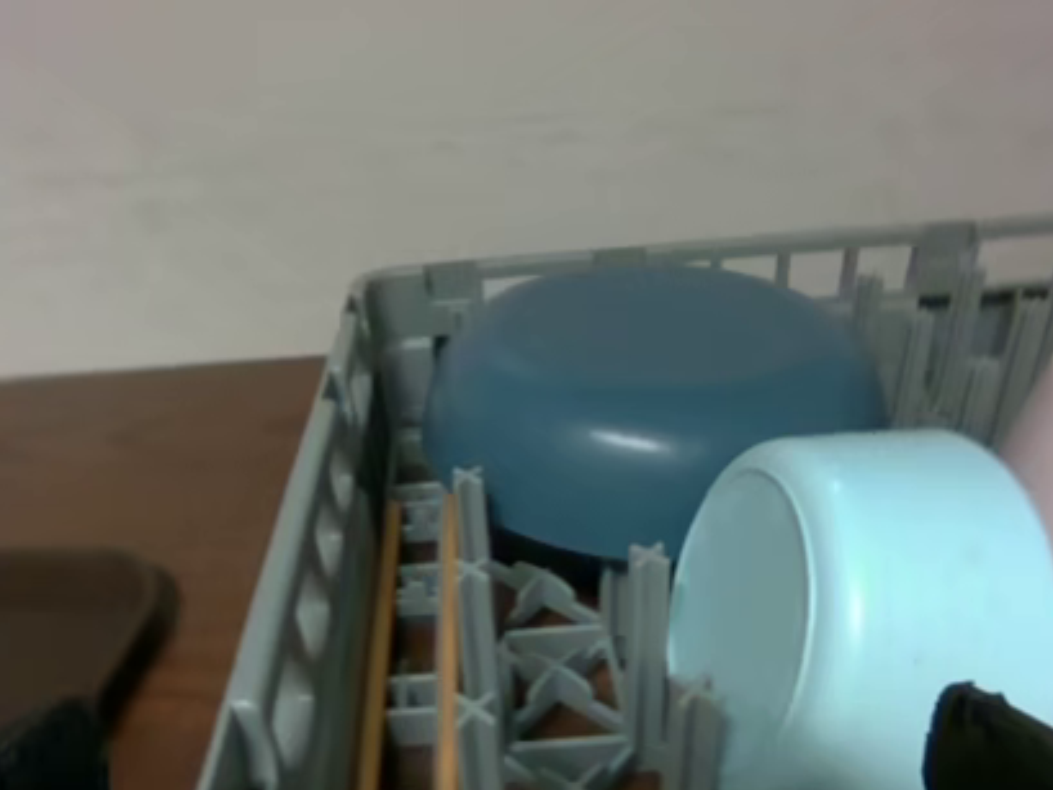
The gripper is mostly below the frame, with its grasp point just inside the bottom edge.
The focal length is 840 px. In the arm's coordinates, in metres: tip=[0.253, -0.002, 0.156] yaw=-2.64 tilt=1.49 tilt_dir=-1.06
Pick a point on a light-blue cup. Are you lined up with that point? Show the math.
Light-blue cup: at (868, 580)
Going straight down, the gripper lands: below the picture
Offset right in the picture ≈ 0.077 m
Offset up in the picture ≈ 0.080 m
Picture right, in the arm's axes = (cos(yaw), sin(yaw)) = (cos(-2.64), sin(-2.64)) = (-0.877, -0.481)
Picture up, in the arm's axes = (-sin(yaw), cos(yaw)) = (0.481, -0.877)
Move = offset right * picture right + offset up * picture up = 0.077 * (-0.877, -0.481) + 0.080 * (0.481, -0.877) = (-0.029, -0.107) m
New position = tip + move = (0.253, -0.002) + (-0.029, -0.107) = (0.224, -0.109) m
Length of the move = sqrt((-0.029)^2 + (-0.107)^2) = 0.111 m
Lined up (within 0.02 m)? 0.111 >= 0.02, so no
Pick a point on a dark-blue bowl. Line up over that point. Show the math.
Dark-blue bowl: at (621, 371)
Going straight down, the gripper lands: below the picture
Offset right in the picture ≈ 0.041 m
Offset up in the picture ≈ 0.224 m
Picture right, in the arm's axes = (cos(yaw), sin(yaw)) = (cos(-2.64), sin(-2.64)) = (-0.877, -0.481)
Picture up, in the arm's axes = (-sin(yaw), cos(yaw)) = (0.481, -0.877)
Move = offset right * picture right + offset up * picture up = 0.041 * (-0.877, -0.481) + 0.224 * (0.481, -0.877) = (0.072, -0.216) m
New position = tip + move = (0.253, -0.002) + (0.072, -0.216) = (0.325, -0.218) m
Length of the move = sqrt(0.072^2 + (-0.216)^2) = 0.228 m
Lined up before moving (within 0.02 m)? 0.228 >= 0.02, so no
